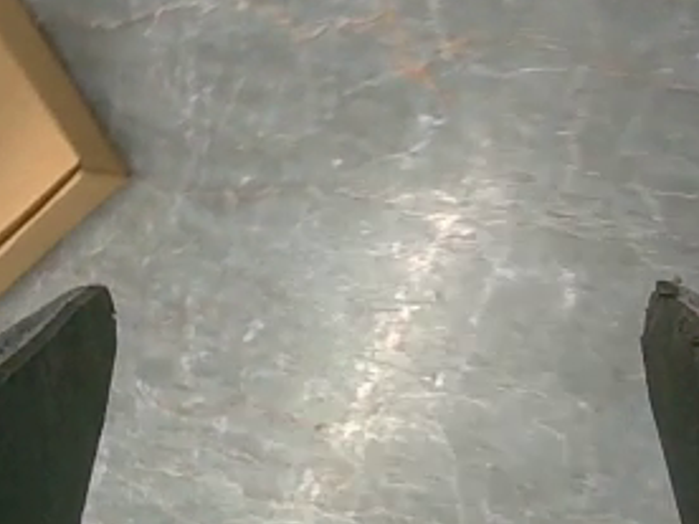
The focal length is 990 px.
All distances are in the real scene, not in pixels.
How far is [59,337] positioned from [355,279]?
0.821ft

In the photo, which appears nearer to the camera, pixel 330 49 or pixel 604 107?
pixel 604 107

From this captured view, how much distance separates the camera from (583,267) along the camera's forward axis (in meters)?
0.34

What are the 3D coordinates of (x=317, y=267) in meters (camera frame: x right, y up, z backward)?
(-0.012, -0.001, -0.381)

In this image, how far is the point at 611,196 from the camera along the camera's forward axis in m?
0.34

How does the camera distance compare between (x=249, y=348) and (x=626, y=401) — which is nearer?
(x=626, y=401)

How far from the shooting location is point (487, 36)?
35.5cm

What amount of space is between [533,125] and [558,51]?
28 mm

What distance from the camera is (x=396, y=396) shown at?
37.0cm

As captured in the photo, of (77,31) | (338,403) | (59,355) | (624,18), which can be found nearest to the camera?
(59,355)

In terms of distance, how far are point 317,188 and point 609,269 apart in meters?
0.11

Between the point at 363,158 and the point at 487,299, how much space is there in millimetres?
71

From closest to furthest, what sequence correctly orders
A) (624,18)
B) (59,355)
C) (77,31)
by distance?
(59,355) → (624,18) → (77,31)

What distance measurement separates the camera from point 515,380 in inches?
13.87

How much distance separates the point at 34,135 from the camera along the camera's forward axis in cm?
39.3

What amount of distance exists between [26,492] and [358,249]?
0.26 meters

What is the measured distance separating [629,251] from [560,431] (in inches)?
2.63

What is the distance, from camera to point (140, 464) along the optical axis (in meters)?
0.41

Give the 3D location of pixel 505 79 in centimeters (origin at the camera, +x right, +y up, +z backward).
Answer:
(5.6, 6.6, -35.3)

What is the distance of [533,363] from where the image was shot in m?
0.35

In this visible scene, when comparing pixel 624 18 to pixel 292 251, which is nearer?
pixel 624 18

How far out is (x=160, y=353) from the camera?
0.41m

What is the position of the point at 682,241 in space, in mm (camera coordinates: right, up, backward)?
(112, 7, -330)
